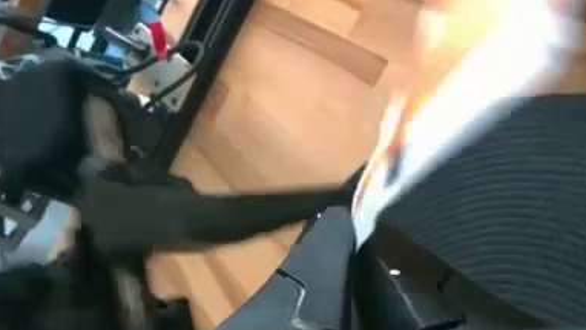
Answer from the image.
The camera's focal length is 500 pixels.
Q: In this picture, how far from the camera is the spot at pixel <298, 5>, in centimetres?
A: 45.2 cm
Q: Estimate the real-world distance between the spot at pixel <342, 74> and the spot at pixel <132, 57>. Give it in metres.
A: 0.288 m
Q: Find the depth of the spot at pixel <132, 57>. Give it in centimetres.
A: 56.9 cm
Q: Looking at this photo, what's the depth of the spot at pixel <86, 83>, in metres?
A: 0.176 m
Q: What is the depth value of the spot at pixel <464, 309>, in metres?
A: 0.064 m
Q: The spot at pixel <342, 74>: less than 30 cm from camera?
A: no
